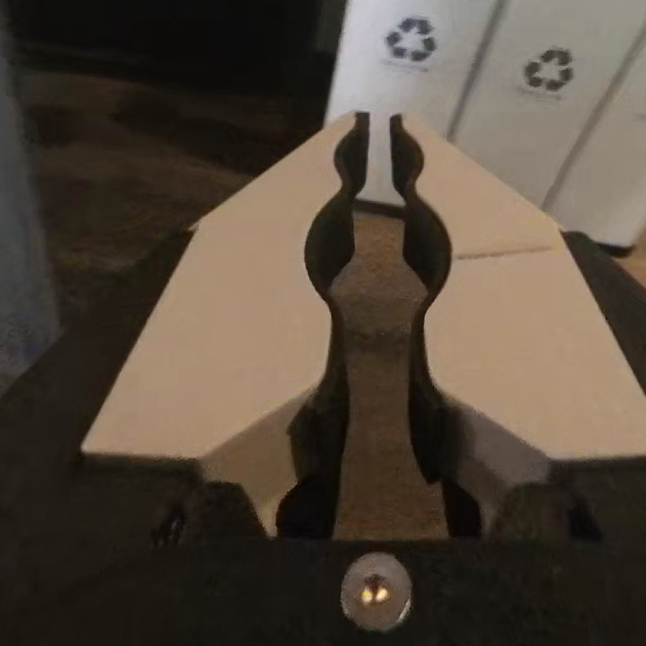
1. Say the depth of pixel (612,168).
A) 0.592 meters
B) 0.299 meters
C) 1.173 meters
C
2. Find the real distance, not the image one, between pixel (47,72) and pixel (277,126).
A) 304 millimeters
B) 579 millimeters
B
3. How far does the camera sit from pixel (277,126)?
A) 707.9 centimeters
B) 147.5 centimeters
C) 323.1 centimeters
B
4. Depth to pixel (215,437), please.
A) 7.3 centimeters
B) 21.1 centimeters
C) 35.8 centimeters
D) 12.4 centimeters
A
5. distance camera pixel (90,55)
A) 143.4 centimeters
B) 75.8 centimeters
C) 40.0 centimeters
A
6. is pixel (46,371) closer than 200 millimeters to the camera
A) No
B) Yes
B
